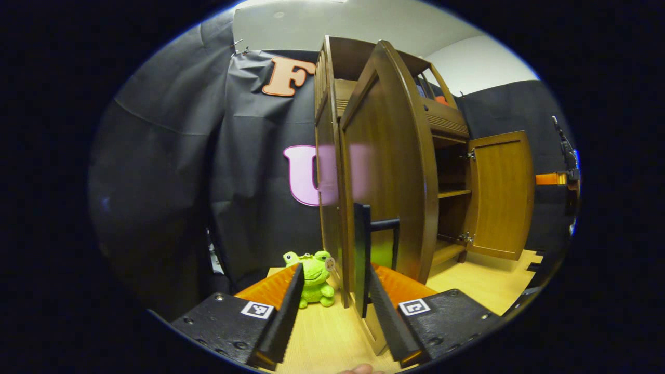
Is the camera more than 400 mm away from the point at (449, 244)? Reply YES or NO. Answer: YES
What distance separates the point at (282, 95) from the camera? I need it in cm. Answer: 63 cm
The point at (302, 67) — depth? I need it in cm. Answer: 65 cm
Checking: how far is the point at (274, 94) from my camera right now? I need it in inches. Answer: 24 in
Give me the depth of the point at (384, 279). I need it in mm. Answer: 105 mm
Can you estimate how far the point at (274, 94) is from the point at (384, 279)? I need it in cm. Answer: 82 cm
